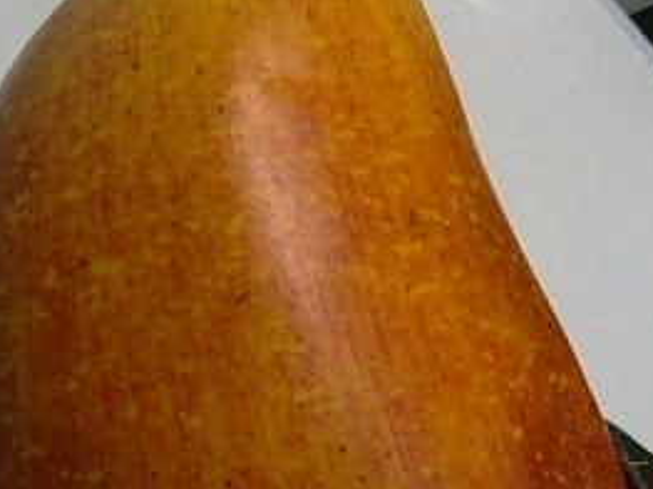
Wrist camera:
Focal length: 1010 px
What's the z-distance of the mango @ 296,410 from the camera, in centimetres? Return JSON.
Answer:
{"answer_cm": 6.5}
The spot at pixel 296,35 is how far from the camera, in centimetres? Return JSON.
Answer:
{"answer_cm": 7.9}
What's the range from the camera to the spot at pixel 100,299, in centimetres? Return JSON.
Answer:
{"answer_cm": 6.9}
What depth would a depth sensor at the camera report for the spot at pixel 31,147, in centimetres? Return JSON.
Answer:
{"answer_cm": 7.7}
Quick one: depth of the spot at pixel 142,420, in centimetres? Return JSON.
Answer:
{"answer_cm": 6.6}
